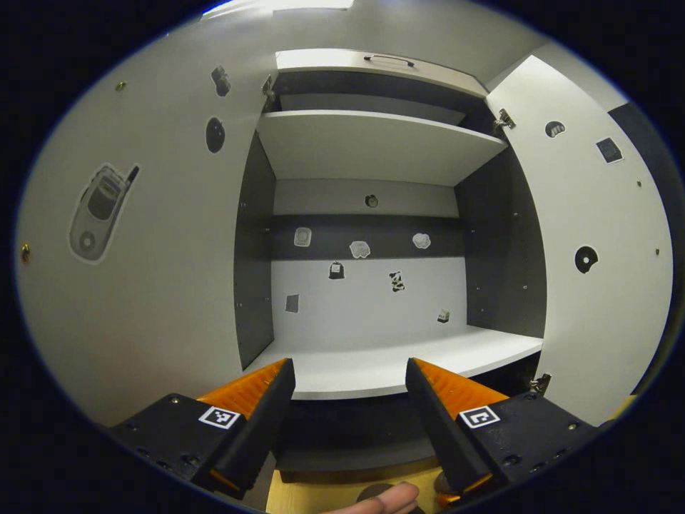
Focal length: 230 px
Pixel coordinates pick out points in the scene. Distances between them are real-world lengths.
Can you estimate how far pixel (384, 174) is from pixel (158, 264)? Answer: 516mm.
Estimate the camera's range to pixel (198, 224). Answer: 156mm.
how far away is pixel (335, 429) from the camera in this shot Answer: 340mm.
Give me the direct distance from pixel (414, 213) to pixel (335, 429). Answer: 592mm.
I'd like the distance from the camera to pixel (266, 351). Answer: 385mm.
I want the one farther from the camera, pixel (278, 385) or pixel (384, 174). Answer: Pixel (384, 174).
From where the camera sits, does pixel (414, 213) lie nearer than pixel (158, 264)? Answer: No.
